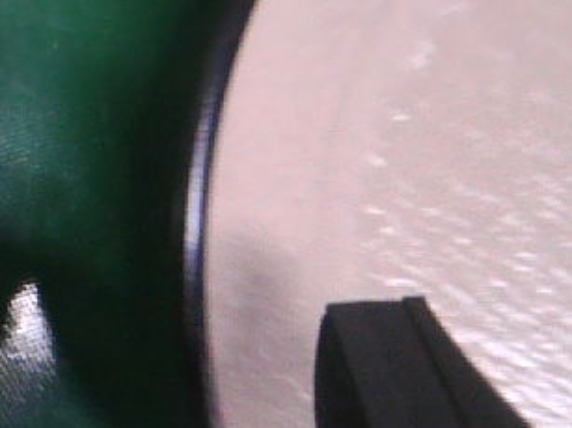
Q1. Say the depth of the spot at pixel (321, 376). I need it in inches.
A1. 4.5in

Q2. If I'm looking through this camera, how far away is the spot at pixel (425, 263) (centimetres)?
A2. 20.7cm

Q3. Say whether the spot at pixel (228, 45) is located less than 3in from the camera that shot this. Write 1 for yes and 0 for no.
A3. 0

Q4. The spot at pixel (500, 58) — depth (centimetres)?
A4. 21.2cm

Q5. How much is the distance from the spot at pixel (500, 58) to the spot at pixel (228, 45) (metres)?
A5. 0.079m

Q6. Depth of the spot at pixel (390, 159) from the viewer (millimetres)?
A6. 201mm

